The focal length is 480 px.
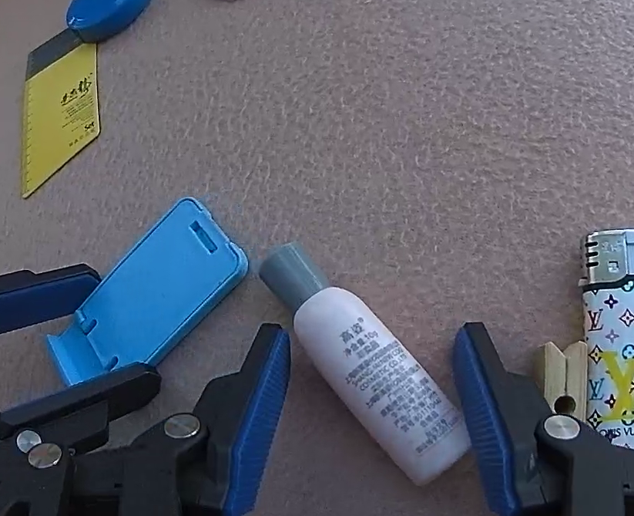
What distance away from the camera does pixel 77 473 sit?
73mm

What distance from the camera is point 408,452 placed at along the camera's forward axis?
107 millimetres

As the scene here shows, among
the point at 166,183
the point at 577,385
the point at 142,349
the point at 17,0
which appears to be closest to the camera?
the point at 577,385

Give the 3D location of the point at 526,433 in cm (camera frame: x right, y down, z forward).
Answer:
(3.6, 3.2, 7.4)

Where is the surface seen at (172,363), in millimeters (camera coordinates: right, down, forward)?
(-47, 34, 146)

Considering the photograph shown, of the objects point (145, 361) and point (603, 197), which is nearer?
point (603, 197)

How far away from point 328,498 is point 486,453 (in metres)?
0.059

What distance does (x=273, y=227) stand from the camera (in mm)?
149

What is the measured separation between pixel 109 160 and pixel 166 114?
30 mm

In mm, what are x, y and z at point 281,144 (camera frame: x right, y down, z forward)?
(-12, -38, 156)

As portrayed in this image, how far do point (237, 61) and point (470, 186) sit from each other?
10.2 centimetres

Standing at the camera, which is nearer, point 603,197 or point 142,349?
point 603,197

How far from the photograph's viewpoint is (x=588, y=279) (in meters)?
0.112

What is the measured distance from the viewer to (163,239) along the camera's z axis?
152 mm

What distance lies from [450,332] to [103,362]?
0.113m

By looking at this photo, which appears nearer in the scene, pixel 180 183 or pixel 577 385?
pixel 577 385

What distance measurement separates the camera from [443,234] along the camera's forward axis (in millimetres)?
134

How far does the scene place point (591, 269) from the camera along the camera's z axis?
11.2cm

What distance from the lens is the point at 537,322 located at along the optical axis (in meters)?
0.120

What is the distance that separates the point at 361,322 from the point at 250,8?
0.468 feet

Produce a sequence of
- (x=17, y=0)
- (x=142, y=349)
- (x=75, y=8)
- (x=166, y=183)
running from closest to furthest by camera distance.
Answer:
(x=142, y=349)
(x=166, y=183)
(x=75, y=8)
(x=17, y=0)

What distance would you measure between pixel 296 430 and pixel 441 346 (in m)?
0.047

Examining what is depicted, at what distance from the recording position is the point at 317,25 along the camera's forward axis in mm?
168
